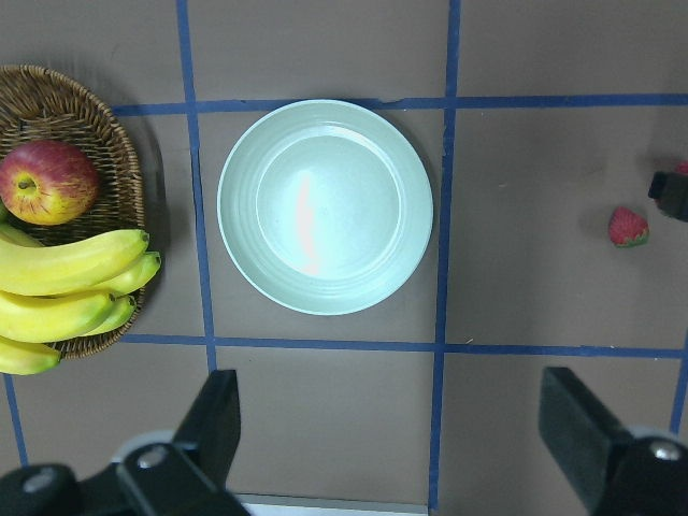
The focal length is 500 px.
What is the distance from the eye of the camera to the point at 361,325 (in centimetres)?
51.0

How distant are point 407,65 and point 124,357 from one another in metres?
0.420

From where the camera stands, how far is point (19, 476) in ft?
0.303

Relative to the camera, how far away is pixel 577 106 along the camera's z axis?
439mm

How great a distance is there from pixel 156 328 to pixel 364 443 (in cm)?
25.5

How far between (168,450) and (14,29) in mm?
525

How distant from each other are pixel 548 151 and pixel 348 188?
18.3cm

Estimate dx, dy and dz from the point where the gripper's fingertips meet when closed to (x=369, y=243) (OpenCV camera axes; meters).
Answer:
(0.004, -0.051, 0.321)

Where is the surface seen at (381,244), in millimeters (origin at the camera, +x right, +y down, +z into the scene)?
(27, -11, 479)

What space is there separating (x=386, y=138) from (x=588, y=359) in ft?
0.968

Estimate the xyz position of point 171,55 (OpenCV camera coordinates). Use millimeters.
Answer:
(-166, -184, 460)

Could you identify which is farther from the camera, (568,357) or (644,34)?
(568,357)

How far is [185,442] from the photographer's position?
10.9 centimetres

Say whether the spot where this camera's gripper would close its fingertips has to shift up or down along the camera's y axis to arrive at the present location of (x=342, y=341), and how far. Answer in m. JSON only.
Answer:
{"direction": "down", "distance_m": 0.049}

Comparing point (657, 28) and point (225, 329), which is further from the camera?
point (225, 329)

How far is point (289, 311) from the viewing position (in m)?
0.513

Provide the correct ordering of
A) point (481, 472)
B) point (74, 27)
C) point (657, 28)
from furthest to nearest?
point (481, 472) → point (74, 27) → point (657, 28)

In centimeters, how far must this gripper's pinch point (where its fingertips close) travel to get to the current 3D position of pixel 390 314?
34.7

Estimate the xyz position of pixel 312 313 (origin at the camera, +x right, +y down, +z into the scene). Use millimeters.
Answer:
(-39, 55, 483)

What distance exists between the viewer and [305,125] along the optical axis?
1.479ft

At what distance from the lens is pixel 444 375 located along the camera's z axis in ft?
1.691

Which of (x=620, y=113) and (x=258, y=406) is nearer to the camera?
(x=620, y=113)

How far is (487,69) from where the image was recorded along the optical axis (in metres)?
0.438

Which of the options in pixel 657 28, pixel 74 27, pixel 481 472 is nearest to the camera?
pixel 657 28

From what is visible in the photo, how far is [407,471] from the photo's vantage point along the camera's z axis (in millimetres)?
549

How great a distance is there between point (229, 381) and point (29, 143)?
0.414 m

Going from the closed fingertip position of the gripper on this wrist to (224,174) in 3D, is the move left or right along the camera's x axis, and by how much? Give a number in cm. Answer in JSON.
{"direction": "left", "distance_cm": 12.9}
